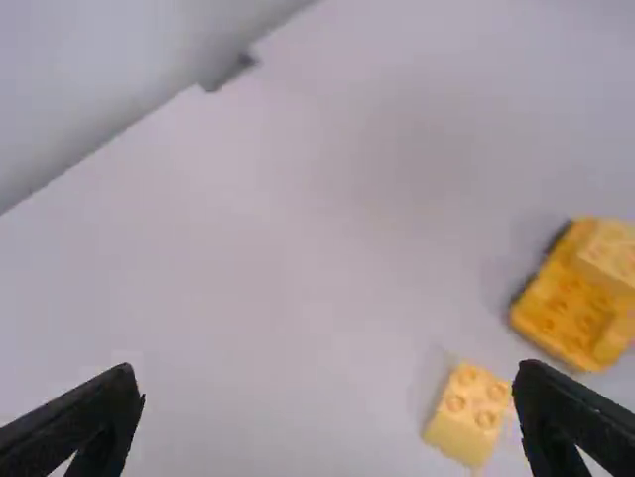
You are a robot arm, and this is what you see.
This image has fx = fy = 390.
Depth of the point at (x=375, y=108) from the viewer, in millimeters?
Maybe 348 millimeters.

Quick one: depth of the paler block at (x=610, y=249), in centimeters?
It's roughly 22.0 centimeters from the lens.

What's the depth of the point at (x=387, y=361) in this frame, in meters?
0.242 meters.

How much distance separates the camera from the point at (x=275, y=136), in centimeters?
About 34.5 centimeters.

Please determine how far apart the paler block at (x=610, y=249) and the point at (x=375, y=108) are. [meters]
Just about 0.214 meters.

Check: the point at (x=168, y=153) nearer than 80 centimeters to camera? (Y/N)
Y

